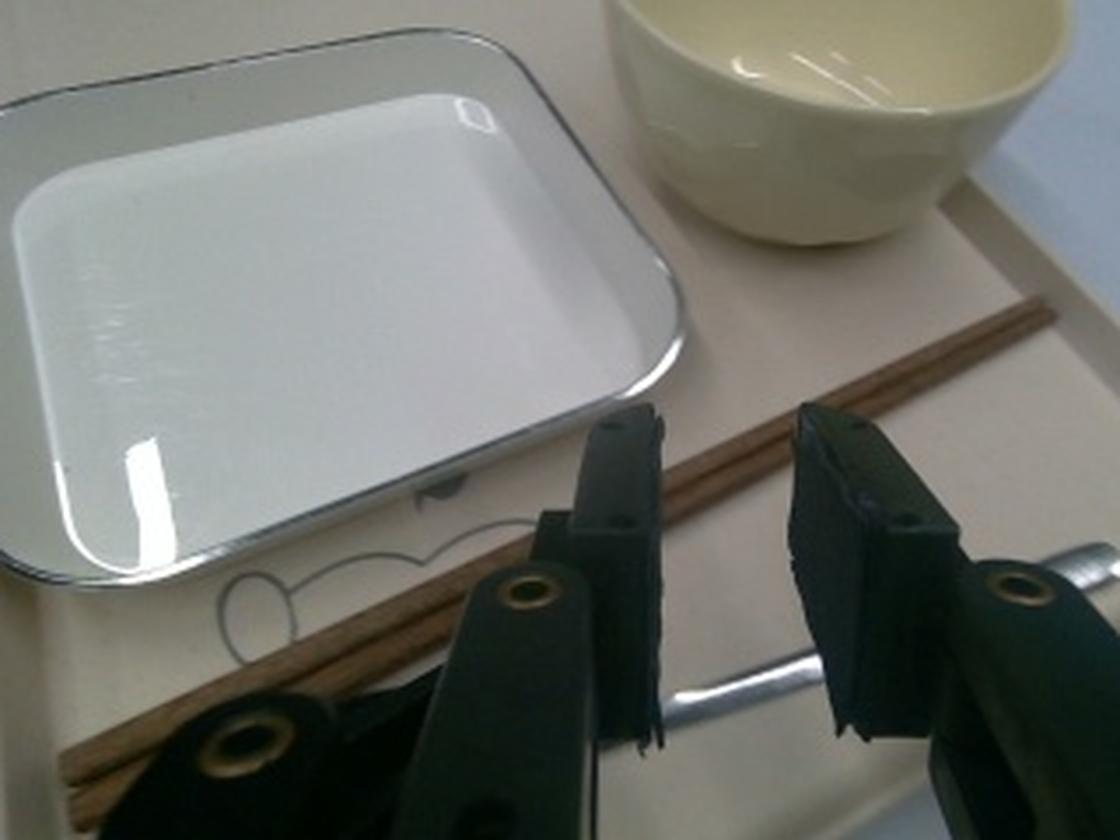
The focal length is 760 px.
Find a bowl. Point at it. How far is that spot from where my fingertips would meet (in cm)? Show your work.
Where the fingertips would meet: pixel (720, 464), depth ≈ 11.2 cm
Bowl: pixel (817, 110), depth ≈ 15.9 cm
Forward = object depth - fingertip depth = 15.9 - 11.2 = 4.7 cm
Right of the fingertips ≈ 2.4 cm
Down from the fingertips ≈ -7.2 cm
Total distance = √(forward² + right² + down²) = √(4.7² + 2.4² + (-7.2)²) = 8.9 cm
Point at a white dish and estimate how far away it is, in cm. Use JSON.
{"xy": [309, 278], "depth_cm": 20.2}
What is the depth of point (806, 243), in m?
0.212
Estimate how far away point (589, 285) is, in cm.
21.1
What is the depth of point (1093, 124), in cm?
28.3
